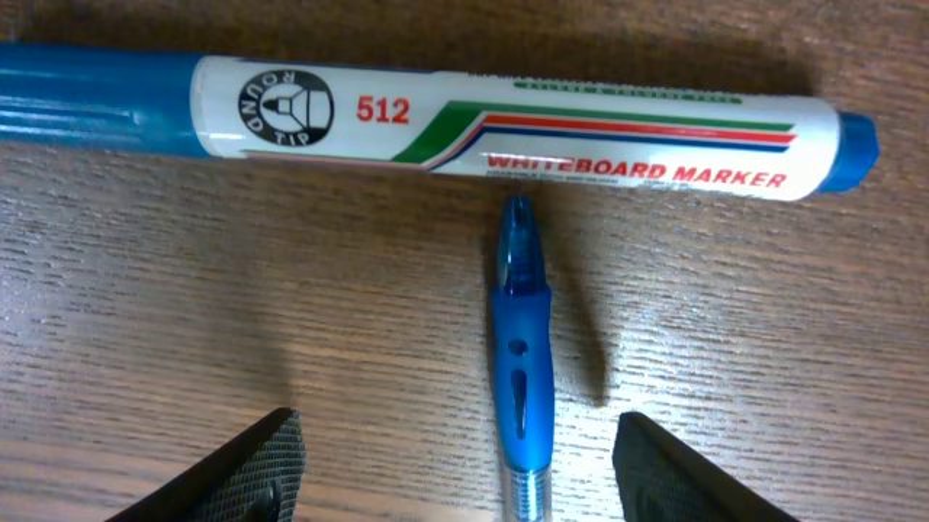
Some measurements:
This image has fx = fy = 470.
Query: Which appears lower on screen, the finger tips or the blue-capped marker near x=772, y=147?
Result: the finger tips
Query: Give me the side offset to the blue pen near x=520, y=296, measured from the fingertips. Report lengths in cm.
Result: right by 1.1
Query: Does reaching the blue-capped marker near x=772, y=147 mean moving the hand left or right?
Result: right
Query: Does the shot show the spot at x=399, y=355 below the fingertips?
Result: no
